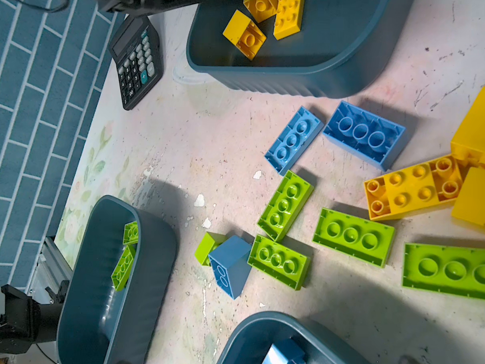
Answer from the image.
> To grab the black calculator, should the gripper move toward the right or left side of the image?
Left
> If the lime green lego at [465, 272] and the black calculator were slid sideways until both sat on one line of sight from the camera, which would be hidden behind the other, the lime green lego at [465, 272] or the black calculator?
The black calculator
> From the middle of the image, which direction, left or right, should a sideways sweep go so that it meets the black calculator on its way to the border?
Left
> Suppose the lime green lego at [465, 272] leans over sideways onto the green brick at [294, 190]. Which side of the lime green lego at [465, 272] should be propped, left or right, camera's view?
Left
> Turn the image upside down: which of the lime green lego at [465, 272] or the black calculator would now appear lower?
The black calculator
> If the only one of the black calculator and the green brick at [294, 190] left unmoved is the one nearest the lens, is the green brick at [294, 190] left unmoved?
Yes
